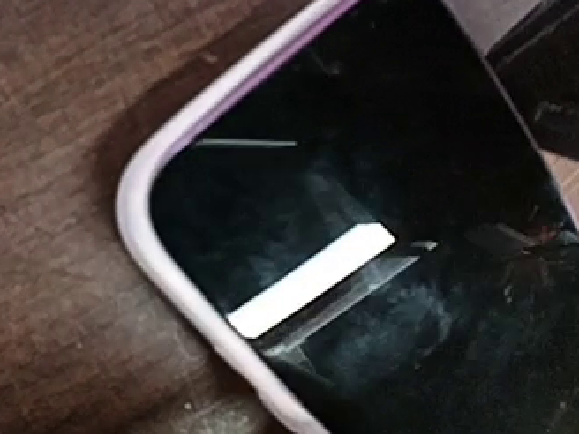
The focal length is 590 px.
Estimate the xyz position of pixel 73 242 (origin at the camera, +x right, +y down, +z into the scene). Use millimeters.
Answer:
(-36, 5, 96)

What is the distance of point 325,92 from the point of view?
100 millimetres

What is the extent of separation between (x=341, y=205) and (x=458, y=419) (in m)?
0.05

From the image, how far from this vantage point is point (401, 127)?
0.349 feet

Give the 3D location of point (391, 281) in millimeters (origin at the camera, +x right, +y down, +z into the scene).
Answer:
(18, 12, 107)

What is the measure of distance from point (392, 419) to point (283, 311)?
1.29 inches

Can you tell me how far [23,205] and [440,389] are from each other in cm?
8.5

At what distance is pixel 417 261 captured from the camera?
0.357ft

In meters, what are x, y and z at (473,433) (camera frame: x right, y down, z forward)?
(0.039, 0.046, 0.118)

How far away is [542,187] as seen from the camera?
0.12m

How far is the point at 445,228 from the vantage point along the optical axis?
111 mm

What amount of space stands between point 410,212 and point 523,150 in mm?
32

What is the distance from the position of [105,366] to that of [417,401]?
0.06 metres

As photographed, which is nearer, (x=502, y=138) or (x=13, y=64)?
(x=13, y=64)

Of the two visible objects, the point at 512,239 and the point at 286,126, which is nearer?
the point at 286,126

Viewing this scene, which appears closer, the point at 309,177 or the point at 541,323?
the point at 309,177

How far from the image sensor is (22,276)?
0.09 metres

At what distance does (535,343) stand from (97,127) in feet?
0.33

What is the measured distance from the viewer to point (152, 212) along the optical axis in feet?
0.29

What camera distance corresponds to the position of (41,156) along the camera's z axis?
9.3cm

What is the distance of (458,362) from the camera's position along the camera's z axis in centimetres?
11.5
